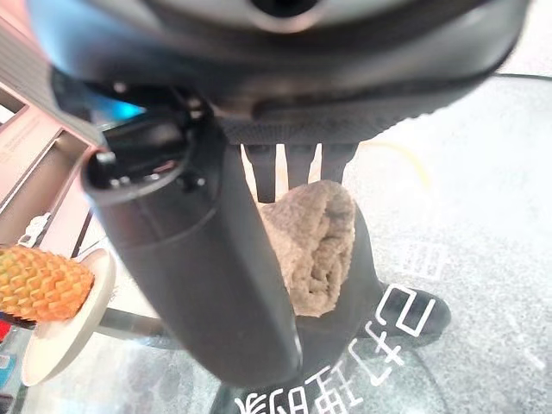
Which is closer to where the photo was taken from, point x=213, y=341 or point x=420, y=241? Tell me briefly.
Pretty sure it's point x=213, y=341.
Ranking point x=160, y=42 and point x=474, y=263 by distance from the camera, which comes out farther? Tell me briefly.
That would be point x=474, y=263.
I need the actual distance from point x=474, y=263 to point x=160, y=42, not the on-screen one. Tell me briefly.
Around 16.1 cm.
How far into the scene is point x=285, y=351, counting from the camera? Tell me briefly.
Approximately 8.6 cm.
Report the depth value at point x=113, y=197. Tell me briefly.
It's 5.0 cm away.
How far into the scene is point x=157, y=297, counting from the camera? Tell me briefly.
Roughly 6.4 cm.
